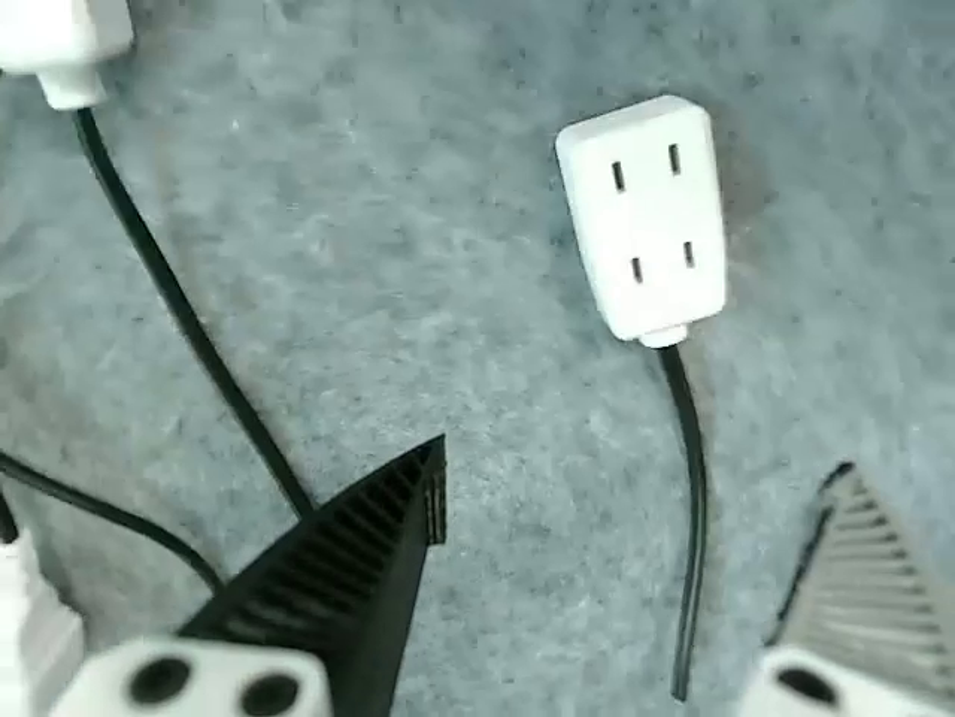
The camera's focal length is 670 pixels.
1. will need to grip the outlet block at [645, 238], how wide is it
about 31mm
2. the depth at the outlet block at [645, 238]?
about 148mm
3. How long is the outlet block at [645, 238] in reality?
about 50mm
